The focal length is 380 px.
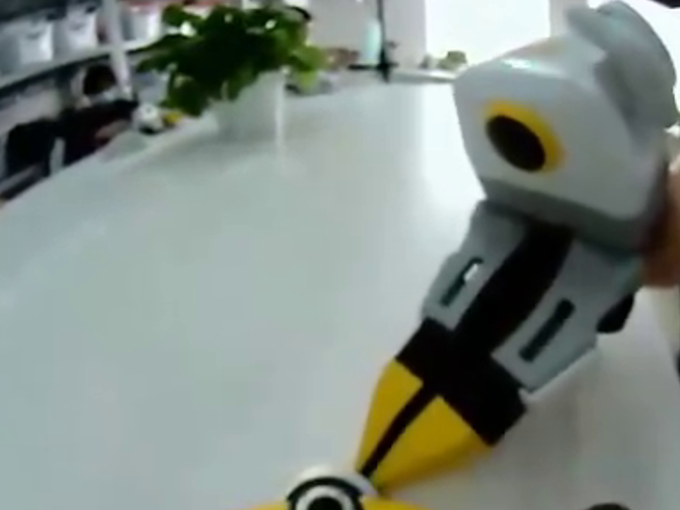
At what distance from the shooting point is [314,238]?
317mm

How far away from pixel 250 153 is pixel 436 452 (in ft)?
1.847

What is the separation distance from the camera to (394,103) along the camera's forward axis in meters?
1.024

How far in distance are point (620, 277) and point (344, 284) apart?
0.604ft

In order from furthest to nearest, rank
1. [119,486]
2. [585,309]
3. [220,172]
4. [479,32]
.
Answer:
1. [479,32]
2. [220,172]
3. [119,486]
4. [585,309]

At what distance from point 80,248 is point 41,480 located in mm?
296

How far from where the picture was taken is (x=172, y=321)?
0.230m

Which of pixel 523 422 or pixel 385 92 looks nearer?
pixel 523 422

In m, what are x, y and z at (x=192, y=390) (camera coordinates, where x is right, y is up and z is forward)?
(-0.079, -0.070, 0.178)

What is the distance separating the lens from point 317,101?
1.118 meters

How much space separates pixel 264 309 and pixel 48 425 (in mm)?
157

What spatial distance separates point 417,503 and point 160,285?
0.238m

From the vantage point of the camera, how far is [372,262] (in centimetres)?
27.9

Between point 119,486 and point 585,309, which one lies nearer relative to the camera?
point 585,309

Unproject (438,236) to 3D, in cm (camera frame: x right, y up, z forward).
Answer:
(8.3, 1.7, 31.2)

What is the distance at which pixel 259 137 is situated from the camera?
0.697 m

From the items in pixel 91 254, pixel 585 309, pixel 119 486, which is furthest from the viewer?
pixel 91 254

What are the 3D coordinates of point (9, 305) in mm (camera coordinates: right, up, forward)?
(-327, -30, 266)

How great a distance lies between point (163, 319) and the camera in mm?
232

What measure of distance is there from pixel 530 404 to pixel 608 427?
48 millimetres

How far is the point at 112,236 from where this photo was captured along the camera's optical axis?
36.6 cm

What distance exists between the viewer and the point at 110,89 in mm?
1595

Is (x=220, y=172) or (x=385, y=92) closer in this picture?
(x=220, y=172)
